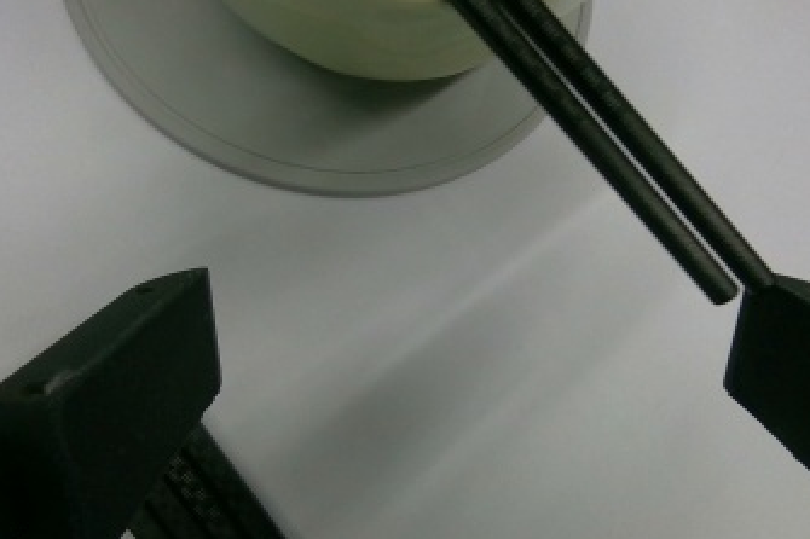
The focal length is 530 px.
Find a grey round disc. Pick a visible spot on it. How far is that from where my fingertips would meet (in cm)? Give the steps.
Where the fingertips would meet: at (470, 286), depth ≈ 11.4 cm
Grey round disc: at (317, 131), depth ≈ 14.4 cm
Forward = object depth - fingertip depth = 14.4 - 11.4 = 3.0 cm
Right of the fingertips ≈ -3.9 cm
Down from the fingertips ≈ -4.0 cm
Distance = √(forward² + right² + down²) = √(3.0² + (-3.9)² + (-4.0)²) = 6.3 cm
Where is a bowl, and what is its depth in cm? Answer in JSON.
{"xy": [378, 30], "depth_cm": 9.6}
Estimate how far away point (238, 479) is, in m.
0.123
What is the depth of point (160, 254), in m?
0.134
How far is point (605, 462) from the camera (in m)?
0.146
